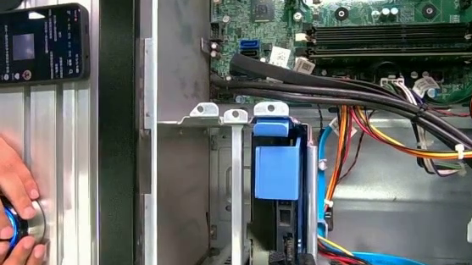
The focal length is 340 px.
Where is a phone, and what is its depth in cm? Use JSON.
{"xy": [44, 41], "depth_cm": 34.2}
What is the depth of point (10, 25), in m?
0.349
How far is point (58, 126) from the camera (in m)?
0.355
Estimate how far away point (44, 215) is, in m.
0.358
